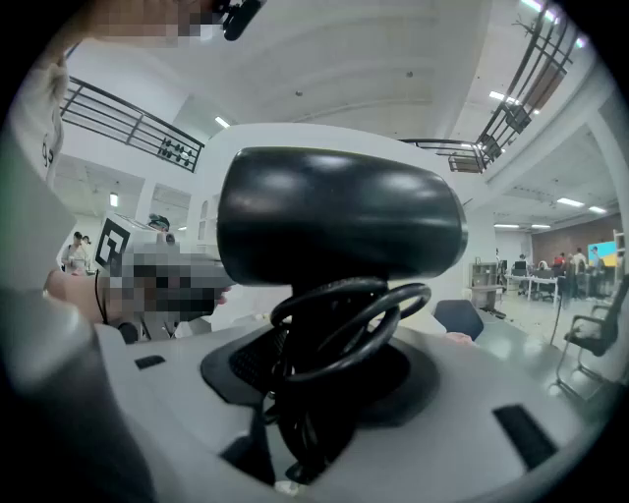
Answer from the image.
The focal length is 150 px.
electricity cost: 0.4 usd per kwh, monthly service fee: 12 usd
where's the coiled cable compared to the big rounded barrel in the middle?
the coiled cable is under the barrel, looped around the part below it.
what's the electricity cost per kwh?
0.4 usd per kwh
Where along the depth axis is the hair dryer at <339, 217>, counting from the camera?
about 69 mm
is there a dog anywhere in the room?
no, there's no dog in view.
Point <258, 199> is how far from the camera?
about 67 mm
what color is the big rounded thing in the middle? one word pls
black
